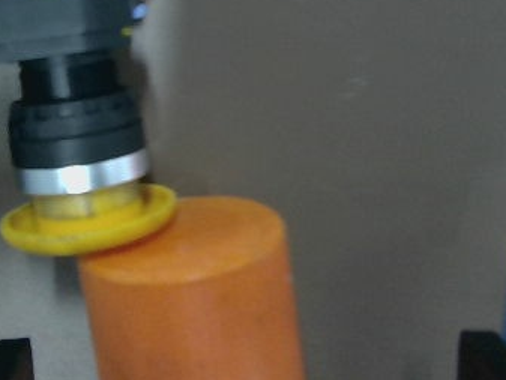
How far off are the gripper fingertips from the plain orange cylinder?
Close to 2.7 cm.
